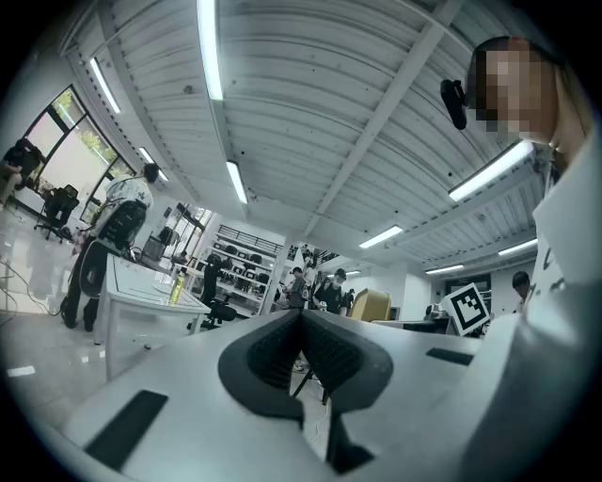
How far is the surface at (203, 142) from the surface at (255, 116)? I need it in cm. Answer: They're about 131.2 centimeters apart.
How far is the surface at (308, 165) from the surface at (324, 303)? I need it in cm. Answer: They're about 212.6 centimeters apart.
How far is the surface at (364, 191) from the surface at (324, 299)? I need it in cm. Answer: They're about 193.0 centimeters apart.
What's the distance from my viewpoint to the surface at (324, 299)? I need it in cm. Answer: Close to 201.4 centimeters.
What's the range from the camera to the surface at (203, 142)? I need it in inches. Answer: It's 79.8 inches away.
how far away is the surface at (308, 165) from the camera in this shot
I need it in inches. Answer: The depth is 84.2 inches.
